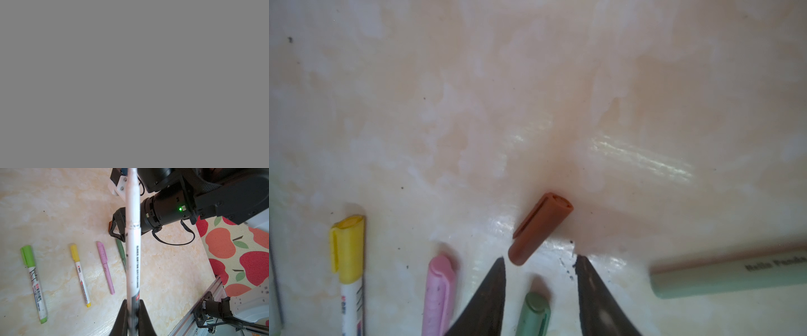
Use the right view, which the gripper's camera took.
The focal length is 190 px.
Operator question: how far should I jog the arm left/right and up/down to center on the loose brown cap located at <541, 227>? Report lengths in metres. Answer in a sentence. The offset is 0.001 m to the right and 0.019 m up.
Compute the lateral displacement of the pale sage pen located at <729, 276> from the center of the fingertips. Report lengths in metres. Tell me briefly. 0.087 m to the right, roughly.
What's the approach-axis offset to the loose brown cap located at <541, 227> from the fingertips? Report lengths in metres. Tell me briefly. 0.006 m ahead.
